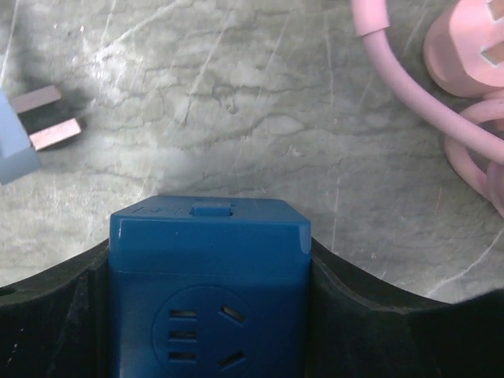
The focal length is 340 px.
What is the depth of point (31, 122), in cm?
14.5
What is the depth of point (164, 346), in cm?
9.5
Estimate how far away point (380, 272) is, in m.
0.164
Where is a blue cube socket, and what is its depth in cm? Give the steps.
Position in the image: (209, 256)
Opposite edges: (111, 287), (308, 287)
Apparent span = 308 - 111 = 197 px
Physical span ≈ 5.5 cm
Distance from the camera = focal length × physical span / apparent span = 340 × 5.5 / 197 = 9.5 cm
